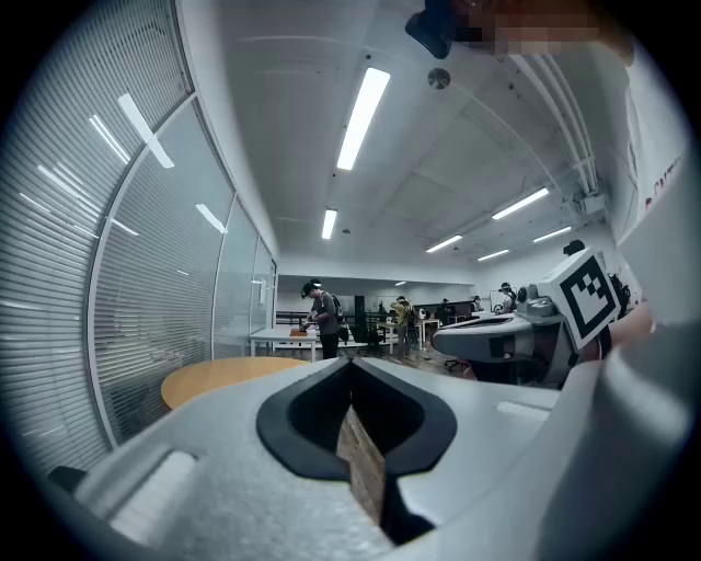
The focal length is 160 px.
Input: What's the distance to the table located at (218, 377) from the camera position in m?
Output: In this image, the depth of the table located at (218, 377) is roughly 0.74 meters.
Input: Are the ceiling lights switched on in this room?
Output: Yes, the ceiling lights are glowing.
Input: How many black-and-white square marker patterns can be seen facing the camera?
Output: Just one
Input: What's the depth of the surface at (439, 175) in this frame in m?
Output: In camera coordinates, the surface at (439, 175) has a depth of 2.92 meters.
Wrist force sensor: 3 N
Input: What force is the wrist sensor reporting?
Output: The wrist force sensor reads 3 N.
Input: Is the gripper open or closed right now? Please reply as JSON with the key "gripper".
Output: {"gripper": "closed"}
